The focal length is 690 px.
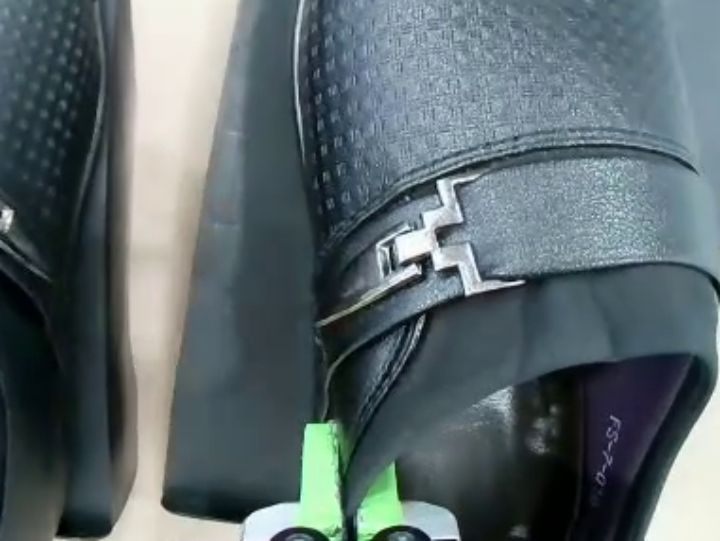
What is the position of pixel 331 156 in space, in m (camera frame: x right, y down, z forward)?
(-0.005, -0.022, 0.132)

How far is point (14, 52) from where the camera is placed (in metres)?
0.162

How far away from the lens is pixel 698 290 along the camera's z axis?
0.364 ft

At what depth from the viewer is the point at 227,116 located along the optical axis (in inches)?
8.87

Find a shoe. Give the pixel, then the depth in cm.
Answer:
(497, 142), 11.7 cm

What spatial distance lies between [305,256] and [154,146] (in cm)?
12.1

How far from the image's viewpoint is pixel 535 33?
12.2 cm

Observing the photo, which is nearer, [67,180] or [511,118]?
[511,118]

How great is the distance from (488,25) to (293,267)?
131mm

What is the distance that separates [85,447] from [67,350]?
0.051m

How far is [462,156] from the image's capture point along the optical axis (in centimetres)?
11.7

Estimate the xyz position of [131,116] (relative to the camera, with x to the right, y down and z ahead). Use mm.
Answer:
(-99, -68, 282)

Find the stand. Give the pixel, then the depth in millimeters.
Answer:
[235, 294], 234 millimeters

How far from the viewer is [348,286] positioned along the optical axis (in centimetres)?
12.1

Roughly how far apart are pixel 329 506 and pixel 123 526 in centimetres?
22.1

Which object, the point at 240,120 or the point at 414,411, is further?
the point at 240,120

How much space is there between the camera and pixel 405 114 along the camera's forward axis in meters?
0.123

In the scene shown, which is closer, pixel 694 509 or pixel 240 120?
pixel 240 120

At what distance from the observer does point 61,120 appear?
178mm
